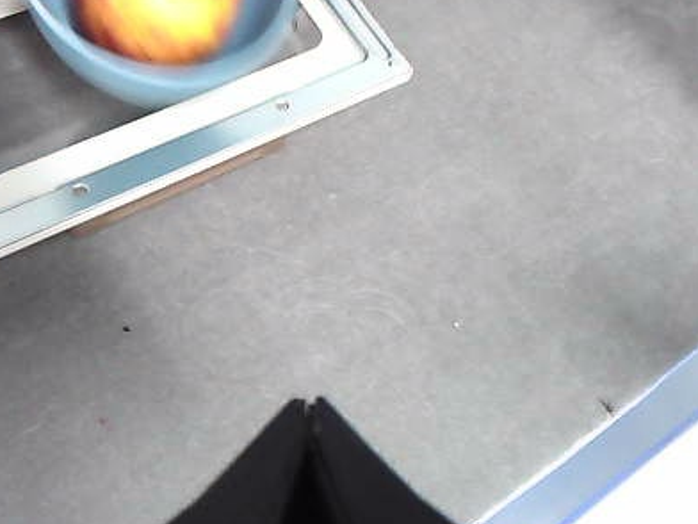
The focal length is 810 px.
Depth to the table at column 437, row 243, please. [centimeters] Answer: 48.6 centimeters
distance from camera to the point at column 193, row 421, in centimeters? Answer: 40.9 centimeters
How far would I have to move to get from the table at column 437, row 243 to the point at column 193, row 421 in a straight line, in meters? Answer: 0.179 meters
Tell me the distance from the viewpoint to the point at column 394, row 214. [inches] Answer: 19.2 inches
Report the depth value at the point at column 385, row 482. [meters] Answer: 0.100 meters
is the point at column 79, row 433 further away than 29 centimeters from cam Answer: Yes
